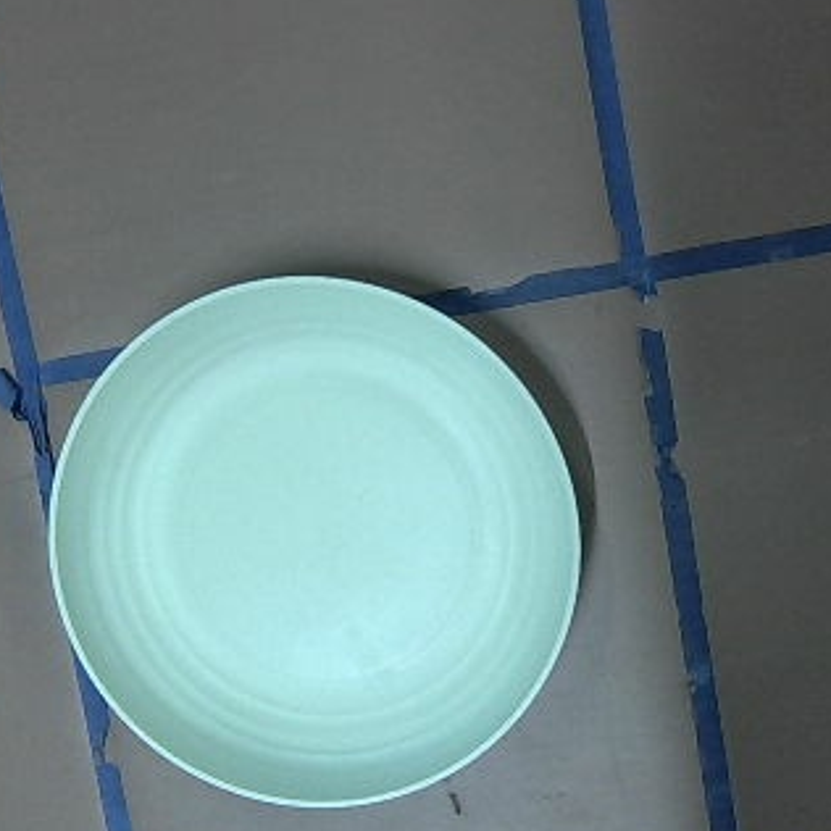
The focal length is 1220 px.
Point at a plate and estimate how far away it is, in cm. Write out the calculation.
Position in the image: (314, 527)
Endpoints: (124, 351), (503, 731)
Apparent span = √((503 − 124)² + (731 − 351)²) = 537 px
Real span ≈ 19.9 cm
Depth = focal length × real span ÷ apparent span = 1220 × 19.9 ÷ 537 = 45.2 cm
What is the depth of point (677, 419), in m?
0.460
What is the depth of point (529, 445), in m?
0.447
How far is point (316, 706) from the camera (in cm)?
47.9
